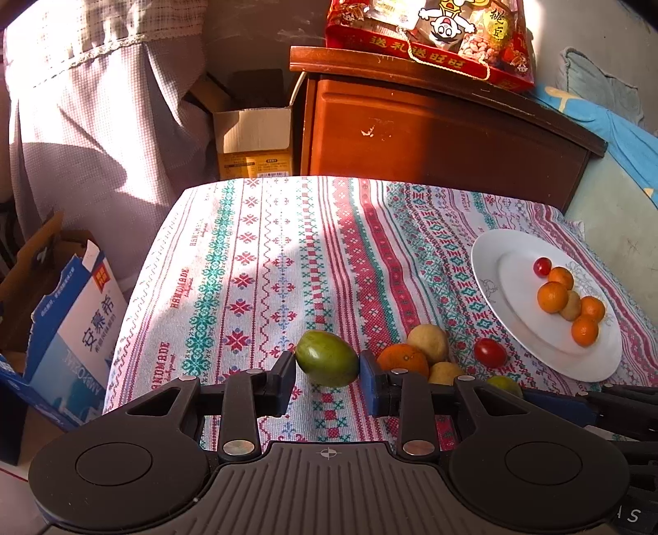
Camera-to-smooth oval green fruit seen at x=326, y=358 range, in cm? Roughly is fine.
14 cm or so.
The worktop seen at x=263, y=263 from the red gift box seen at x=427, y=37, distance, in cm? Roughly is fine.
Roughly 48 cm.
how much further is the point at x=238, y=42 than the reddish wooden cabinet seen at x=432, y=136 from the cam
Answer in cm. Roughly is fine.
19 cm farther.
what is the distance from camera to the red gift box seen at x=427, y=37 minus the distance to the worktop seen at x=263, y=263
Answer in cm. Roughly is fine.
By about 12 cm.
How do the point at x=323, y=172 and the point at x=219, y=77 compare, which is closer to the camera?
The point at x=323, y=172 is closest.
